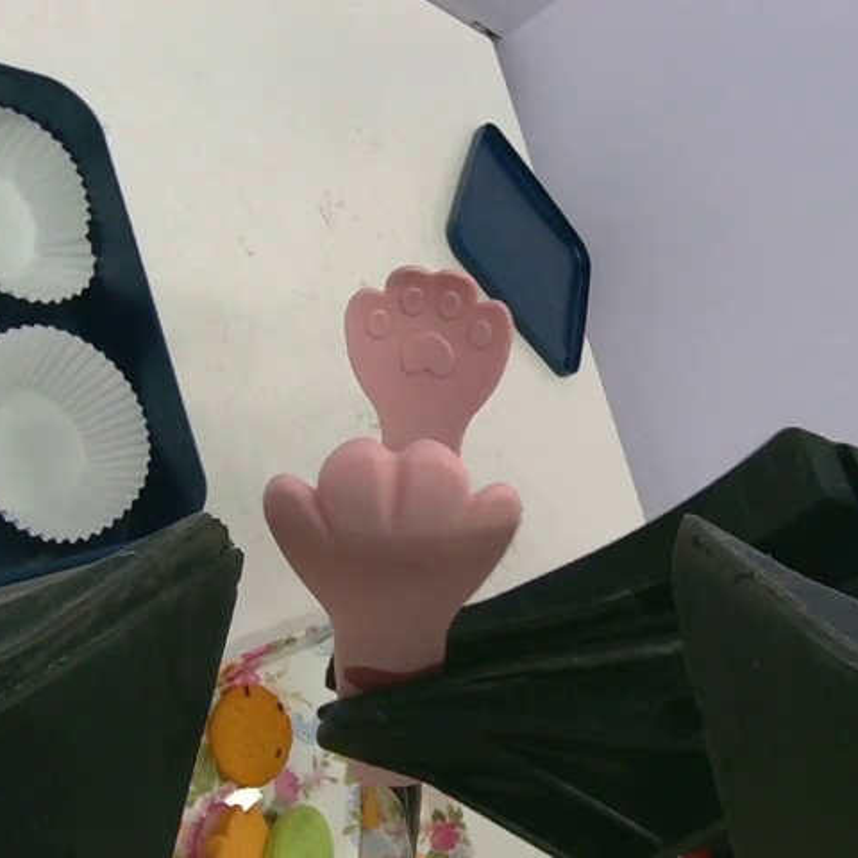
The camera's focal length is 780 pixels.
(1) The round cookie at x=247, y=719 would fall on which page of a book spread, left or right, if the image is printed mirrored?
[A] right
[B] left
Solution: [A]
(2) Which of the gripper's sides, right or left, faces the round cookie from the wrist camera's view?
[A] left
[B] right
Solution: [A]
